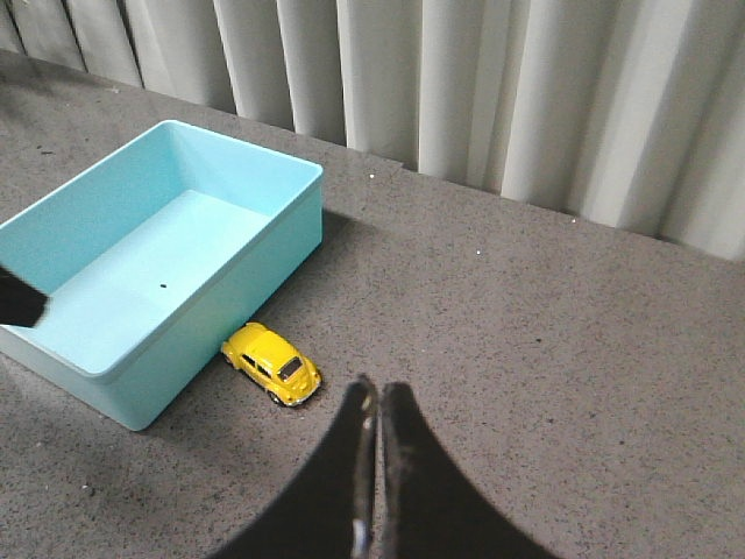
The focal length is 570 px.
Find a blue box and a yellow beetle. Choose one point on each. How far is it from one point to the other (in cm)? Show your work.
Blue box: at (164, 245), depth ≈ 69.1 cm
Yellow beetle: at (254, 349), depth ≈ 53.1 cm
Difference across the image ≈ 17.6 cm
Depth difference = 69.1 − 53.1 = 16.0 cm
Straight-line distance = √(difference across the image² + depth difference²) = √(17.6² + 16.0²) = 23.8 cm
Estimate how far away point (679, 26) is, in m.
0.530
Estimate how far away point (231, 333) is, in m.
0.579
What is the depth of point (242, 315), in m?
0.586
